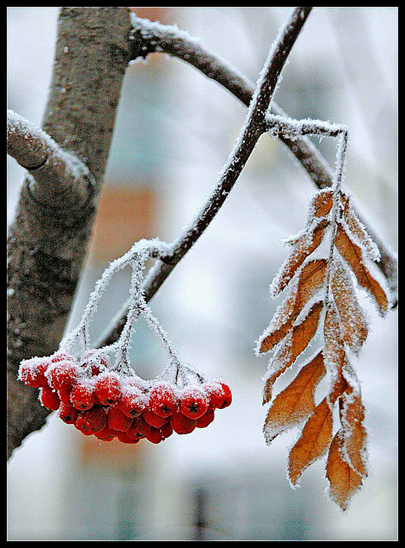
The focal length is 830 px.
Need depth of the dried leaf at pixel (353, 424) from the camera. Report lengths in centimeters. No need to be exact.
28 centimetres
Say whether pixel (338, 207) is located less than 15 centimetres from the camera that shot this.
no
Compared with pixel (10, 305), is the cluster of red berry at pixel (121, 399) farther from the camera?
no
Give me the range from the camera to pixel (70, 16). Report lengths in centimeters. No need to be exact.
40 centimetres
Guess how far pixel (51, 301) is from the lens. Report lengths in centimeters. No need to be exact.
40 centimetres
